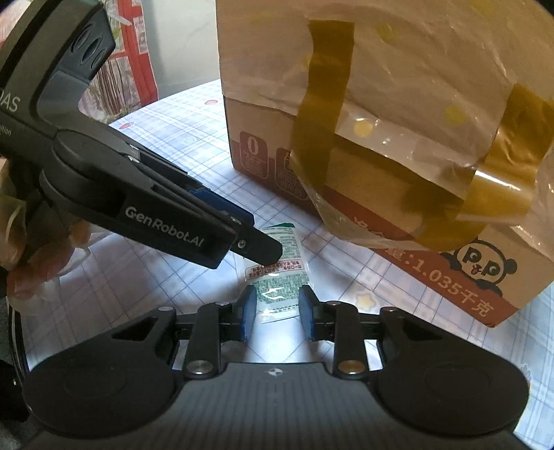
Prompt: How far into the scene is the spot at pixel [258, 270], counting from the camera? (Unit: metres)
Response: 0.179 m

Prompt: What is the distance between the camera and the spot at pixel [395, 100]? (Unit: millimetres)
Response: 112 mm

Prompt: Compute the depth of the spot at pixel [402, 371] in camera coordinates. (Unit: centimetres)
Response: 5.1 cm

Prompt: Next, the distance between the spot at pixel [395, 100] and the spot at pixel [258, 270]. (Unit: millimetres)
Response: 138 mm

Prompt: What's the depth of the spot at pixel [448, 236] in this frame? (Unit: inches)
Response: 5.2 in

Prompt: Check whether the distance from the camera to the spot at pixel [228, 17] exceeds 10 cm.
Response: yes

